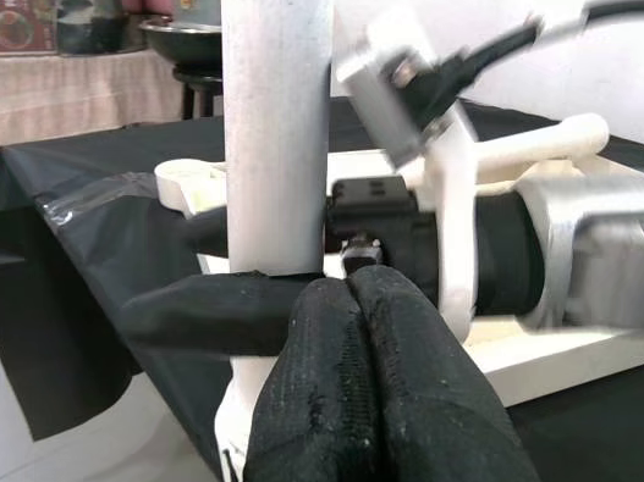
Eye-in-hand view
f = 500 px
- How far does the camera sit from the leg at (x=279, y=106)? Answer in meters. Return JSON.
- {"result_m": 0.160}
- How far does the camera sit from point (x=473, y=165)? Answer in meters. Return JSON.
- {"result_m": 0.174}
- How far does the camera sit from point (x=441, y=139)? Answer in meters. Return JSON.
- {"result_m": 0.169}
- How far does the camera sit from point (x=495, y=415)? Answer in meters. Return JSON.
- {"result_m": 0.061}
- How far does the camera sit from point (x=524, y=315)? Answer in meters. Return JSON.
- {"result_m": 0.188}
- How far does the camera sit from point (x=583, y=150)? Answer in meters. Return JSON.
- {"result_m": 0.535}
